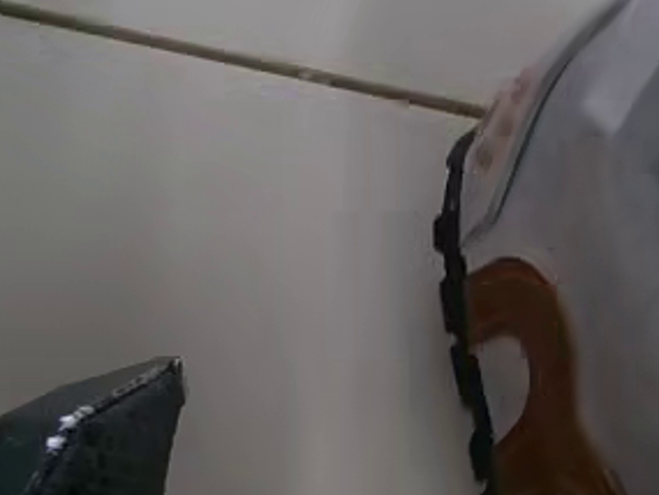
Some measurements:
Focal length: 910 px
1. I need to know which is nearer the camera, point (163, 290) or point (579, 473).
point (579, 473)
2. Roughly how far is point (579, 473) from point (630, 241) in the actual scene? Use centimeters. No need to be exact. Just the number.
3
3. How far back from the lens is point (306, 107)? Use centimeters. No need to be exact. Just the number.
15
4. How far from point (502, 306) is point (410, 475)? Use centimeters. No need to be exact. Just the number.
3
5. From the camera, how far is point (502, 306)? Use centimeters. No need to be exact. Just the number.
11
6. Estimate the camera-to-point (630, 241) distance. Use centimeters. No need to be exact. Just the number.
9
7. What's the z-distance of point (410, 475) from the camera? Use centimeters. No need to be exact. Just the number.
13
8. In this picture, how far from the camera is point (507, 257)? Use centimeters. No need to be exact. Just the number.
11
